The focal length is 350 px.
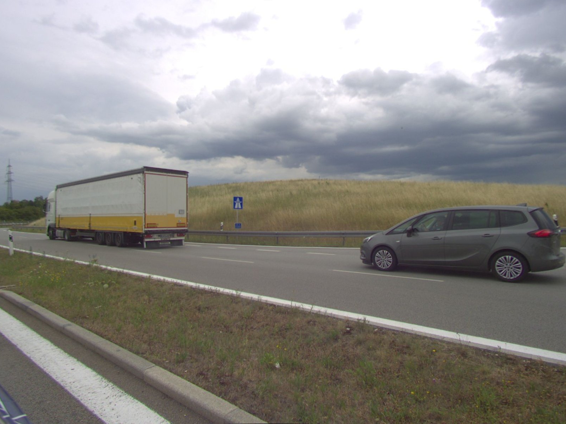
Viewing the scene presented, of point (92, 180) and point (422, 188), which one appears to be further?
point (422, 188)

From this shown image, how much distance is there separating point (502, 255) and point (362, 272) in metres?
3.10

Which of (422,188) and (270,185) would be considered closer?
(422,188)

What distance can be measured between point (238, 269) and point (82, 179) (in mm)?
17048

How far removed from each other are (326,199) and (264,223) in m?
7.81

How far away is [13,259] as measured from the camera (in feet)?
43.0

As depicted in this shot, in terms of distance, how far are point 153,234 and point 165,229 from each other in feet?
2.12

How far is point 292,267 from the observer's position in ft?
34.0

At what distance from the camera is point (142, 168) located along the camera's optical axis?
17.2 metres

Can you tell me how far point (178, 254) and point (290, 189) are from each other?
29472 millimetres

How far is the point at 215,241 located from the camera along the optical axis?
22.3m

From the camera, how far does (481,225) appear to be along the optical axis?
8025 mm

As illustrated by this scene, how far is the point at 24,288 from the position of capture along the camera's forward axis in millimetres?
6731

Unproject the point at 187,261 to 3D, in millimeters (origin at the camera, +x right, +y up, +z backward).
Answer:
(-3360, -1687, -12278)

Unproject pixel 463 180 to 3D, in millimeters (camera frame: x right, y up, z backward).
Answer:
(21133, 3568, -42269)

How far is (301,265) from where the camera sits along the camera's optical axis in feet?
35.3

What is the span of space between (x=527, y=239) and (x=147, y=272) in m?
8.98

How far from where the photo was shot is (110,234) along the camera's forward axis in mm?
19727

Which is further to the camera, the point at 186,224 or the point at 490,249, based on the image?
the point at 186,224

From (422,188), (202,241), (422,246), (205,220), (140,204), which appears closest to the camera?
(422,246)

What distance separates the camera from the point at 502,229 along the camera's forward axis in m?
7.66

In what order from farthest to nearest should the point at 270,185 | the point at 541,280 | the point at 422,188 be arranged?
the point at 270,185, the point at 422,188, the point at 541,280

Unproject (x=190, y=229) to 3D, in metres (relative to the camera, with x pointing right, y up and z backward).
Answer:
(-4.81, -0.88, -18.22)
